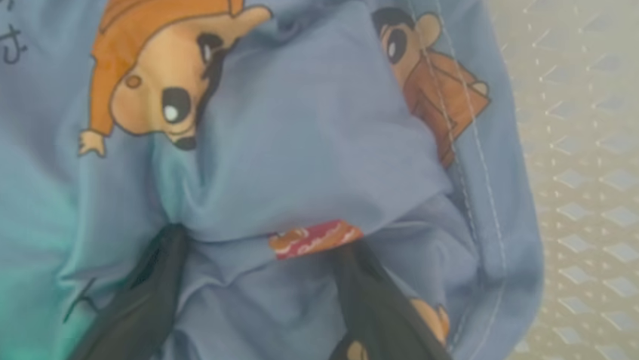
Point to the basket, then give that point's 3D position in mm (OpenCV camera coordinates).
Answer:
(615,130), at (87, -15, 119)

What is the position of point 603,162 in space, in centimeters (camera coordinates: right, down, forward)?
(8.8, -0.6, 12.6)

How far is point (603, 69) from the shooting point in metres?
0.11

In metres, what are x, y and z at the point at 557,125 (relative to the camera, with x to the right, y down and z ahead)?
(0.078, -0.018, 0.133)

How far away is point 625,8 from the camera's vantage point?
0.336ft

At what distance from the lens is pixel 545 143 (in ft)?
0.46

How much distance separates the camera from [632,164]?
12.0cm

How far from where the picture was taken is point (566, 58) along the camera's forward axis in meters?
0.12

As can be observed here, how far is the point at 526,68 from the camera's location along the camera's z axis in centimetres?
13.0

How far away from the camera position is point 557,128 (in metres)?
0.13

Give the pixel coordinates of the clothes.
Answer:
[276,152]

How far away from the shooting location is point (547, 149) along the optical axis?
14.0 cm
